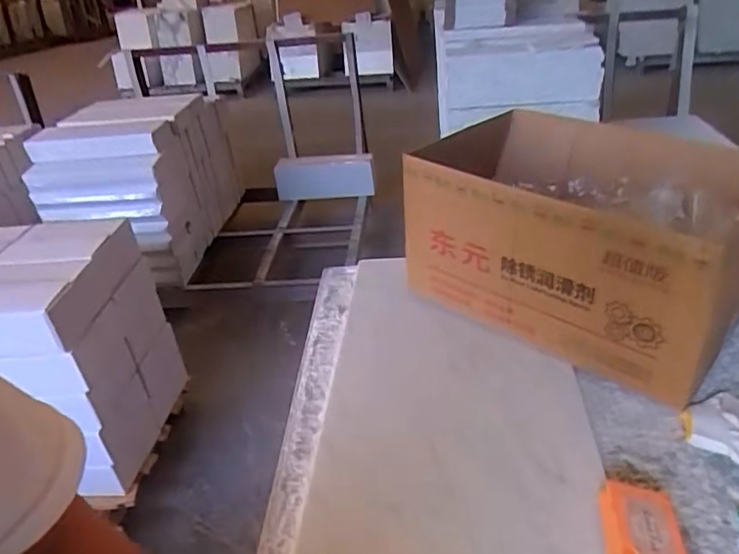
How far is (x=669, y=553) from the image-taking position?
472mm

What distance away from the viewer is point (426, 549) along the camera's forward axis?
0.516 metres

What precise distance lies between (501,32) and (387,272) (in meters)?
1.571

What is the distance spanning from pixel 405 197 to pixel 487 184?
0.152m

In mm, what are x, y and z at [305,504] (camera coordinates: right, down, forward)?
(-64, 230, 590)

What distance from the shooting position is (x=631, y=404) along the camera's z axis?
66.5 centimetres

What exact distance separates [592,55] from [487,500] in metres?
1.576

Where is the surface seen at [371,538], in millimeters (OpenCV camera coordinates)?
(3, 241, 534)

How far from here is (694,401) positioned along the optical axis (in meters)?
0.643

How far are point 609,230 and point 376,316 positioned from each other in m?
0.371

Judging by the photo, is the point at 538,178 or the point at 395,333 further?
the point at 538,178

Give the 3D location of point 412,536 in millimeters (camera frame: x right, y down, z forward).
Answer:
(40, 240, 533)

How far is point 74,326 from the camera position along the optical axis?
146.5cm

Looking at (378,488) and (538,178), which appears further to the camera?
(538,178)

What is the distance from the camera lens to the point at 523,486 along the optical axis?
1.874 ft

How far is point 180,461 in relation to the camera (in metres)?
1.704

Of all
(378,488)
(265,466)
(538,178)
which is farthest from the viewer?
(265,466)

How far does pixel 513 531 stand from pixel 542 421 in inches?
6.02

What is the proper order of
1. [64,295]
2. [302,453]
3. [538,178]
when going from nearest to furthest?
[302,453]
[538,178]
[64,295]

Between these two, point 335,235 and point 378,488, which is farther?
point 335,235

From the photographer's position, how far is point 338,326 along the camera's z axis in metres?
0.857

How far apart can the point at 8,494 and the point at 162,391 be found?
56.61 inches

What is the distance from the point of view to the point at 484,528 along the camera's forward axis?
1.747 ft
